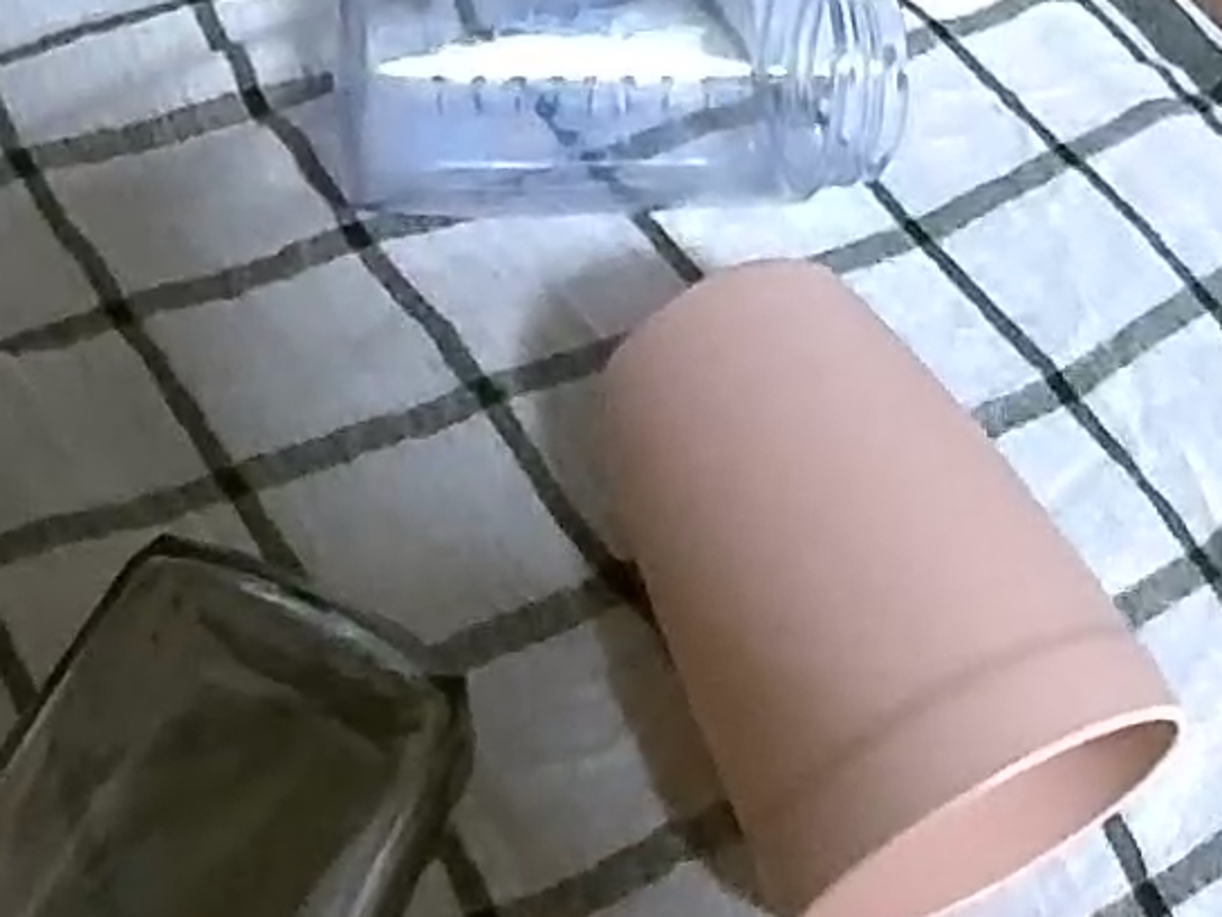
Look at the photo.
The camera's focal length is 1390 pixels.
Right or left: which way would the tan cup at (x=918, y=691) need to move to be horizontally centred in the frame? left
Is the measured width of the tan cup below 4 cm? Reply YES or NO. NO
